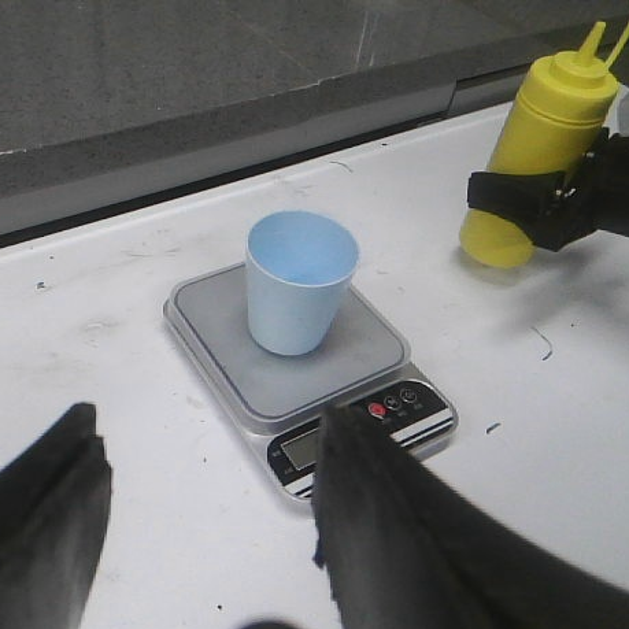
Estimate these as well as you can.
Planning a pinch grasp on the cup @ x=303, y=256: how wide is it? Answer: 0.066 meters
